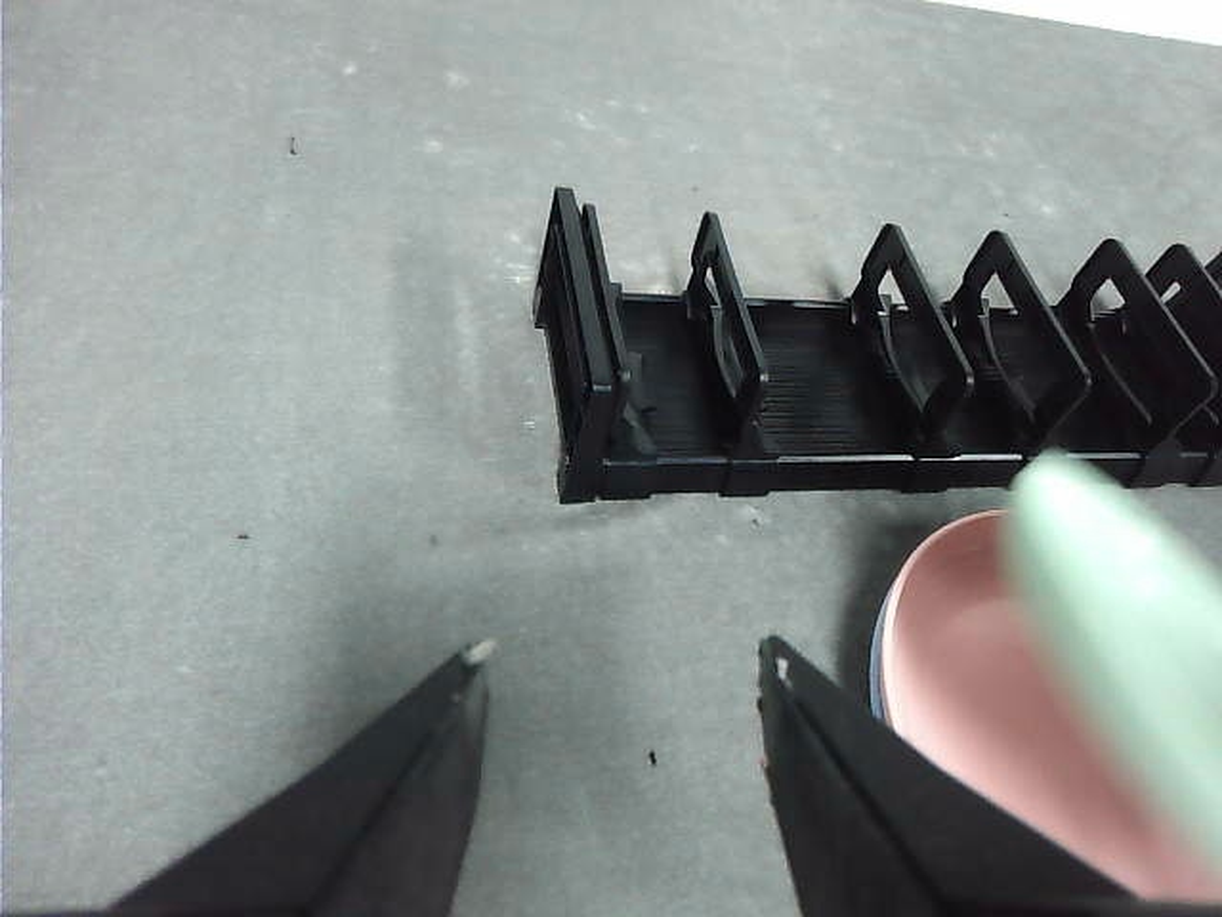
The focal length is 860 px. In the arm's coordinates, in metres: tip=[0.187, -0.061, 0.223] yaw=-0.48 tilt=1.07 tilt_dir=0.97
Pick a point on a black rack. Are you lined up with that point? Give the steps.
Black rack: at (860, 394)
Where the gripper would land, going straight down: below the image
Gap right in the image ≈ 0.160 m
Gap up in the image ≈ 0.257 m
Image right, in the arm's axes = (cos(yaw), sin(yaw)) = (cos(-0.48), sin(-0.48)) = (0.887, -0.462)
Image up, in the arm's axes = (-sin(yaw), cos(yaw)) = (0.462, 0.887)
Move = gap right · image right + gap up · image up = 0.160 · (0.887, -0.462) + 0.257 · (0.462, 0.887) = (0.261, 0.154) m
Target = tip + move = (0.187, -0.061) + (0.261, 0.154) = (0.448, 0.093) m
Length of the move = √(0.261² + 0.154²) = 0.303 m
Lined up (within 0.02 m)? 0.303 ≥ 0.02, so no
